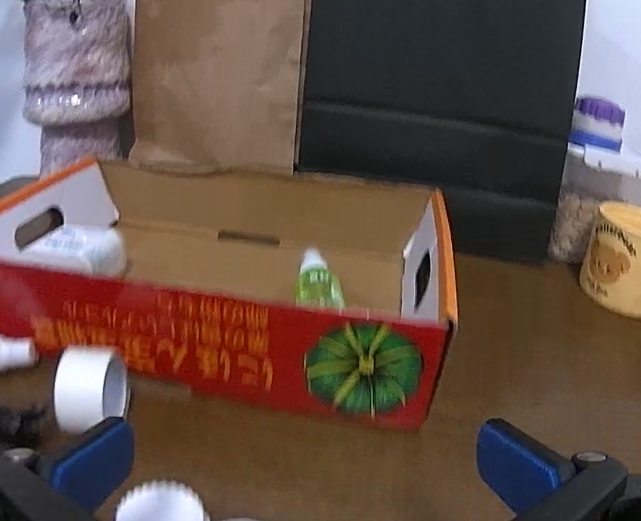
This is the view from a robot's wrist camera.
less depth (the spot at pixel (92, 9) vs the spot at pixel (528, 38)): The spot at pixel (528, 38).
the spot at pixel (287, 334) observed depth: 0.258 metres.
the spot at pixel (405, 466) depth from viewpoint: 0.253 metres.
